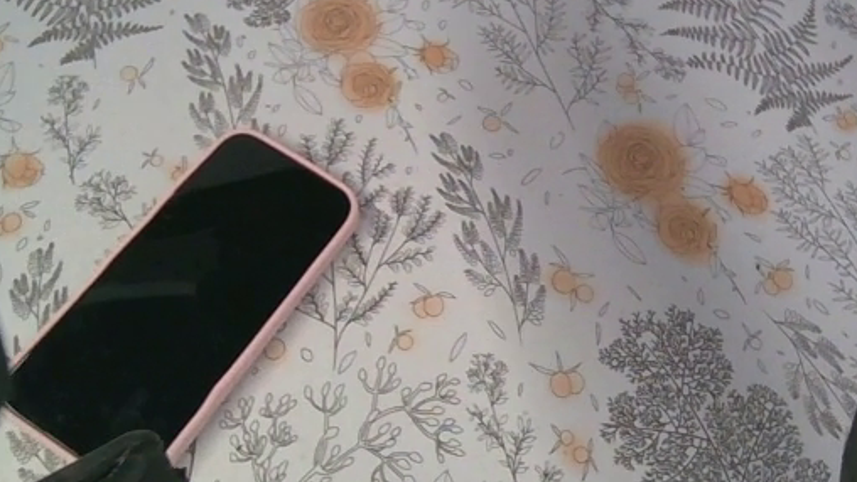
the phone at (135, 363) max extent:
149 mm
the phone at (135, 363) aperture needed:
75 mm
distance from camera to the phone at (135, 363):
287 mm
